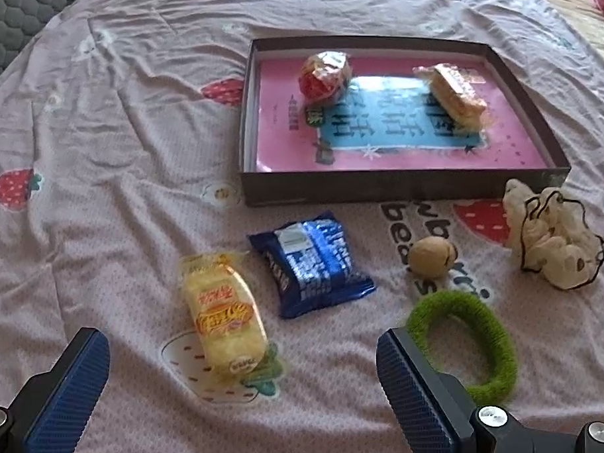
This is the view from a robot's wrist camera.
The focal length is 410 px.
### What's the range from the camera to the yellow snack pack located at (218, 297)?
approx. 255mm

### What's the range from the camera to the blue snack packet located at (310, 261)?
approx. 275mm

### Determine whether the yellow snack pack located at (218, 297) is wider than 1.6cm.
yes

